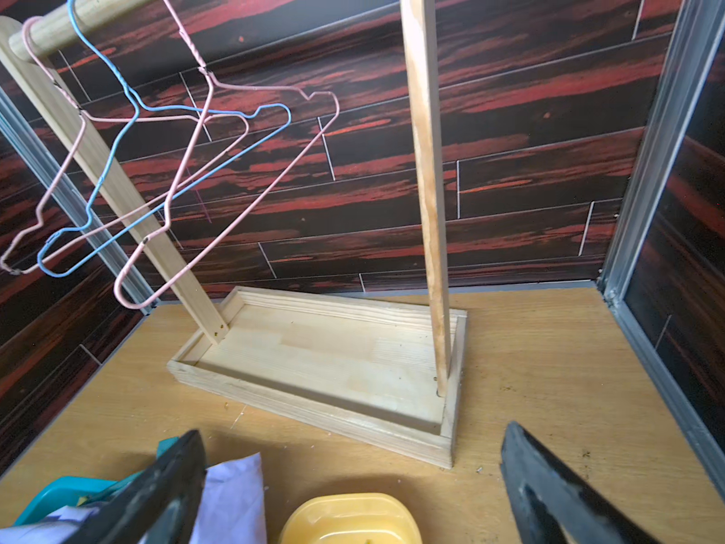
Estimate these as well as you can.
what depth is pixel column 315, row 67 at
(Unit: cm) 48 cm.
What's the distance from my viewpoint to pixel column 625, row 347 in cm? 51 cm.
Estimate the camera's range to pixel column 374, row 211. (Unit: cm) 62 cm.
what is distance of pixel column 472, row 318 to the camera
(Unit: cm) 61 cm.
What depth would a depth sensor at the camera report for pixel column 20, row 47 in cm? 37 cm.
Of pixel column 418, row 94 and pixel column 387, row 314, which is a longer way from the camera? Pixel column 387, row 314.
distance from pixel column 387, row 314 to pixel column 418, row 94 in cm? 43 cm.
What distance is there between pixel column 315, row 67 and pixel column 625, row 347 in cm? 65 cm.
